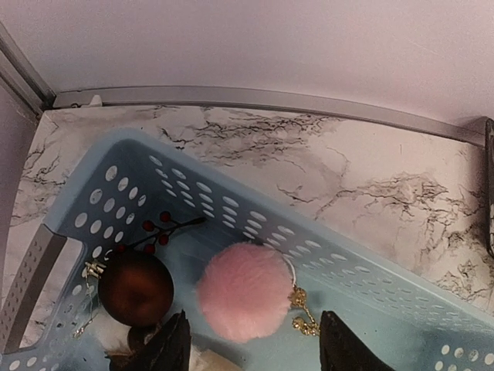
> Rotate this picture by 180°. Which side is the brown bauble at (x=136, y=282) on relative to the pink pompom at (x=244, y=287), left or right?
right
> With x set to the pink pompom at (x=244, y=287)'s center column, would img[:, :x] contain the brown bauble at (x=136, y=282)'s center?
yes
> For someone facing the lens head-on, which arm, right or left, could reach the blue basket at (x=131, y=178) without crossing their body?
right
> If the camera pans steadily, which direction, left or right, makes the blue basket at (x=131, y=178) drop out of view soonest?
right
